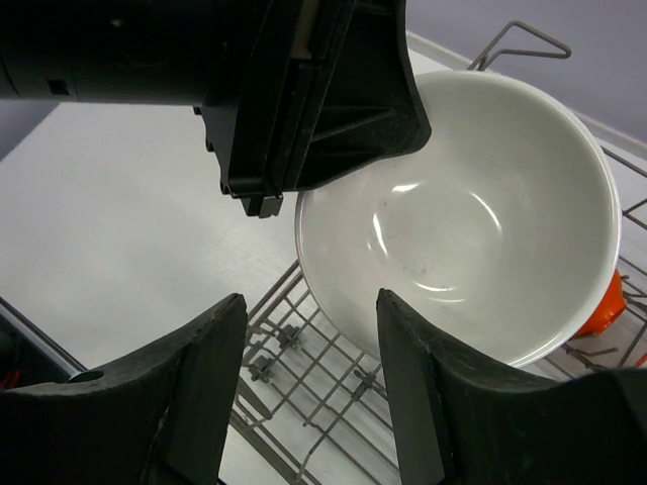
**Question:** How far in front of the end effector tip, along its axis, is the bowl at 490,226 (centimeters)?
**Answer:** 4 centimeters

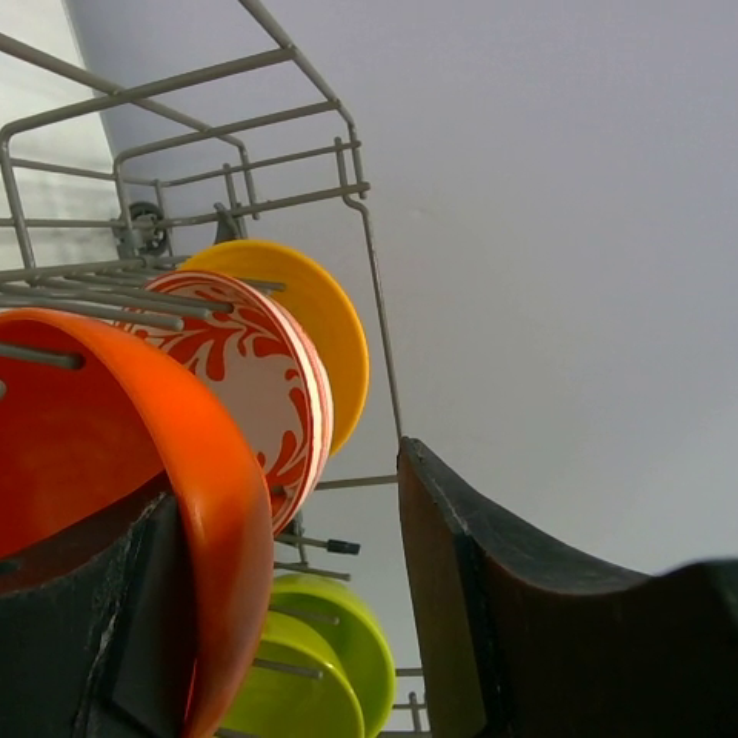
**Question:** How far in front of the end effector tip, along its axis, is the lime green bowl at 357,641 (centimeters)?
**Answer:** 2 centimeters

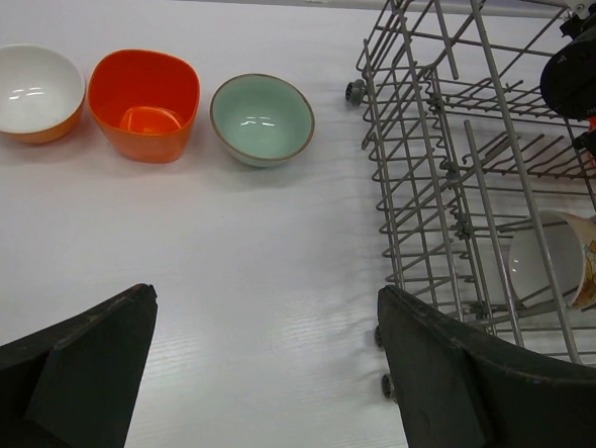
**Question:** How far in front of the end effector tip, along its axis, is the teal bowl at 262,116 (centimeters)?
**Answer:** 35 centimeters

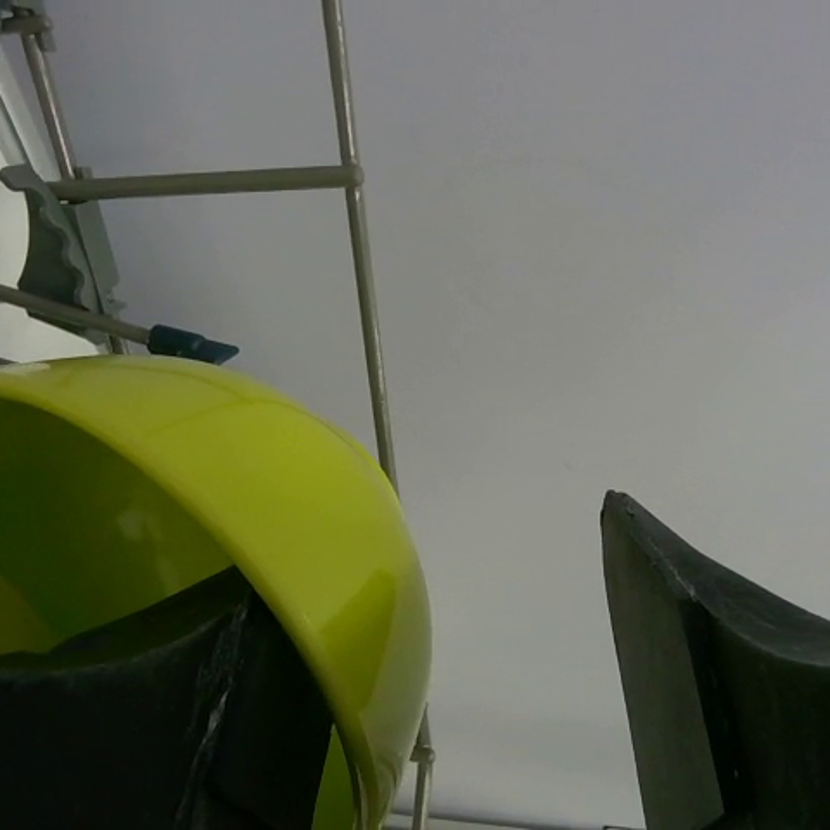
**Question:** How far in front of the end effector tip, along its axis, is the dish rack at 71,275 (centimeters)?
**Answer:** 7 centimeters

